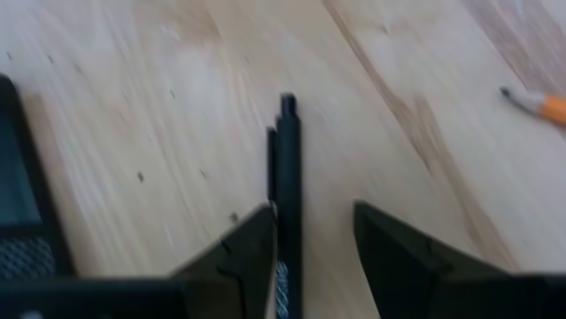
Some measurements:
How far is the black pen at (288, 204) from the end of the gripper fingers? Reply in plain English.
My estimate: 0.6 in.
